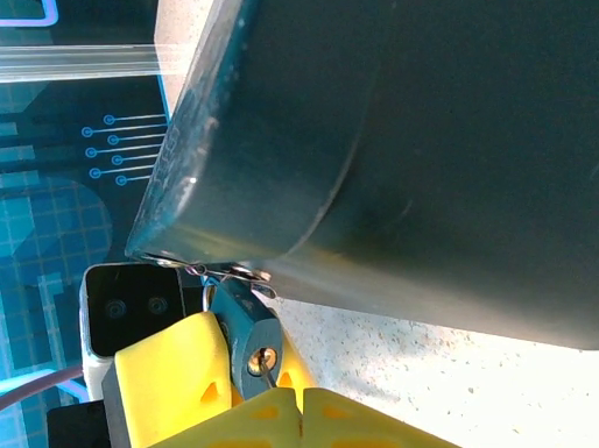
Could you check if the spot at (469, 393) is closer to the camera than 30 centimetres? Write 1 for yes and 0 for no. 1
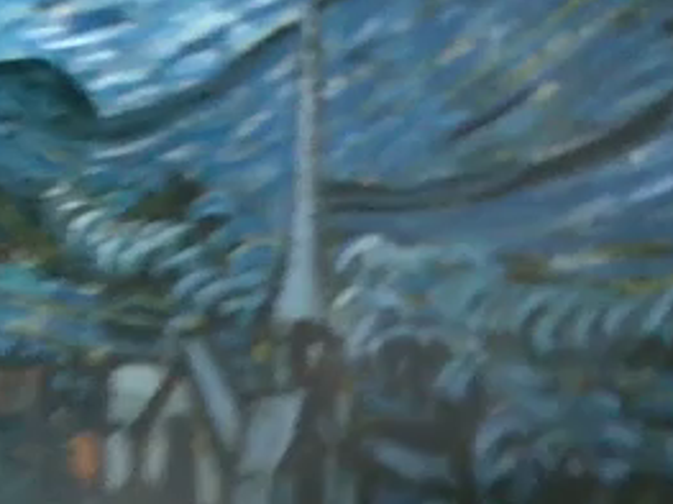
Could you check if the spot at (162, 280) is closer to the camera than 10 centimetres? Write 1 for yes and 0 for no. 1
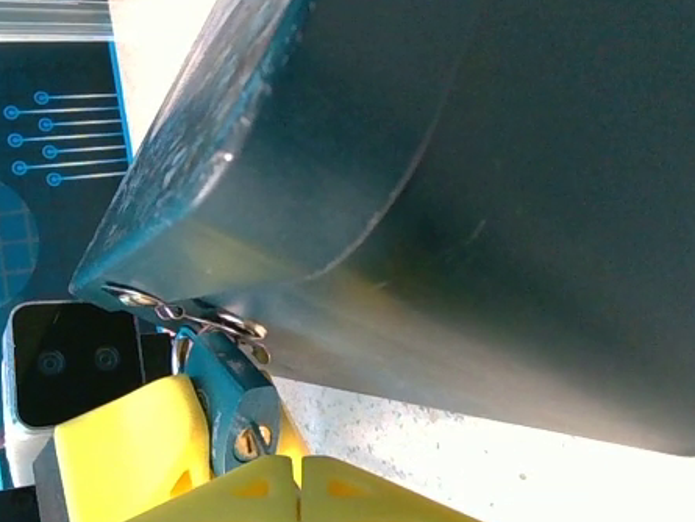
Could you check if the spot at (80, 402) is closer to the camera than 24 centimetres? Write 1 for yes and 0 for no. 1
